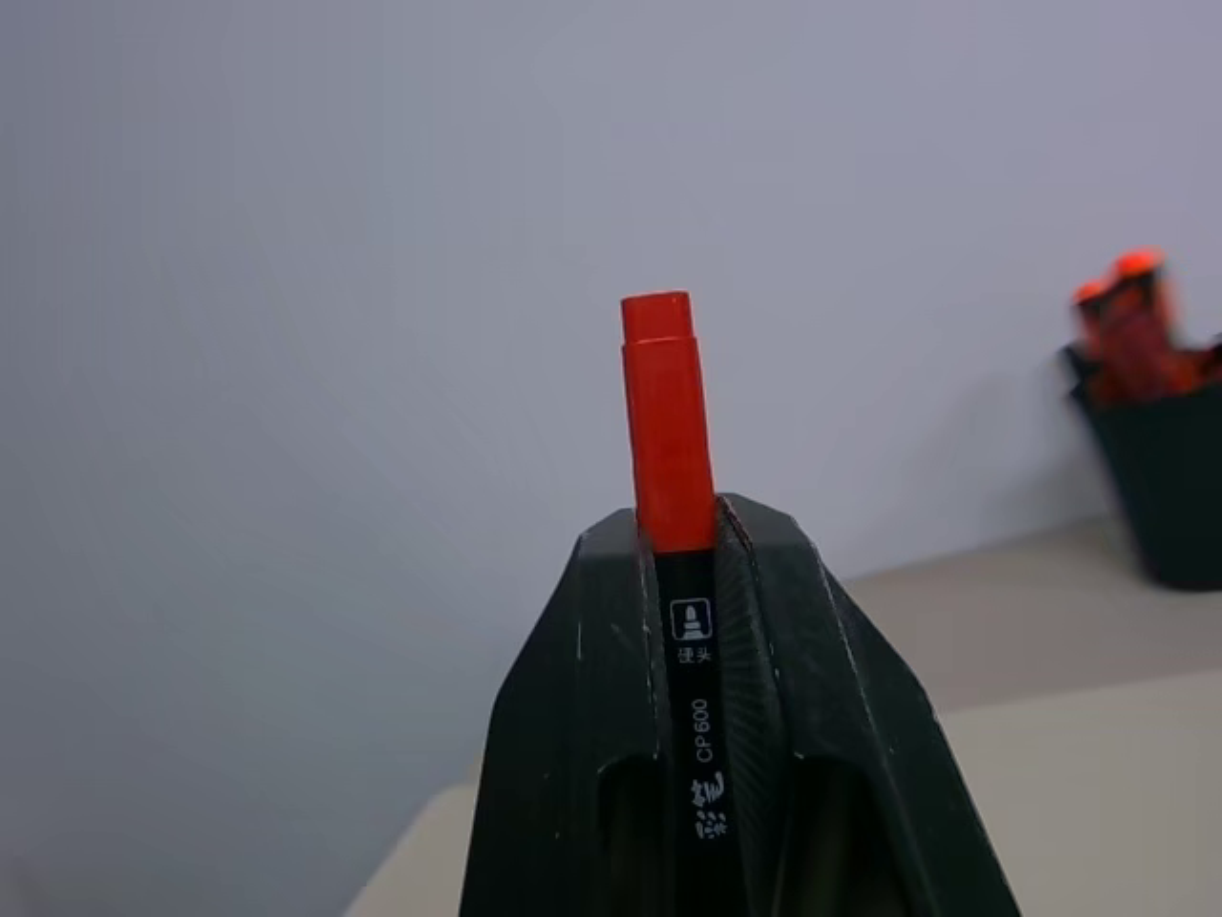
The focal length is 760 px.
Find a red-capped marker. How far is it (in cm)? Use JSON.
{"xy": [665, 411], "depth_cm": 9.6}
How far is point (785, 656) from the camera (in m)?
0.06
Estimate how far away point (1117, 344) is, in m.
0.40
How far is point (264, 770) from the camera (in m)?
0.82
